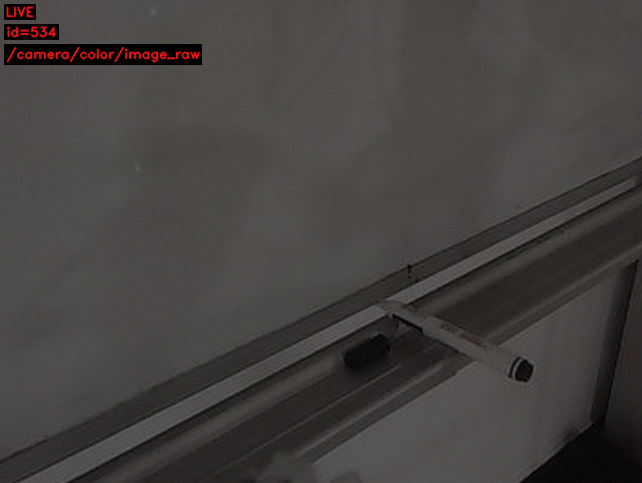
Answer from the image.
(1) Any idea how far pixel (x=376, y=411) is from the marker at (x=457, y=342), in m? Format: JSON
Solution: {"value_m": 0.076}
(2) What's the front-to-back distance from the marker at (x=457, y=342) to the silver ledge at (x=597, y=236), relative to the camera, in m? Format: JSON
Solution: {"value_m": 0.172}
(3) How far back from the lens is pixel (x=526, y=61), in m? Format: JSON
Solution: {"value_m": 0.617}
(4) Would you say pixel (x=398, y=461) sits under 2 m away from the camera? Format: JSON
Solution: {"value": true}
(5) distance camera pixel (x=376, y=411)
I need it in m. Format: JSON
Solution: {"value_m": 0.548}
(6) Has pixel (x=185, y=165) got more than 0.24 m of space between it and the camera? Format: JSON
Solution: {"value": true}
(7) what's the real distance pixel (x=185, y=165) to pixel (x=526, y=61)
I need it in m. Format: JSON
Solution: {"value_m": 0.305}
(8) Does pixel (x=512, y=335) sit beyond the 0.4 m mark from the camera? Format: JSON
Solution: {"value": true}
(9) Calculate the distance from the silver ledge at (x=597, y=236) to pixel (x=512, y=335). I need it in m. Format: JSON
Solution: {"value_m": 0.175}
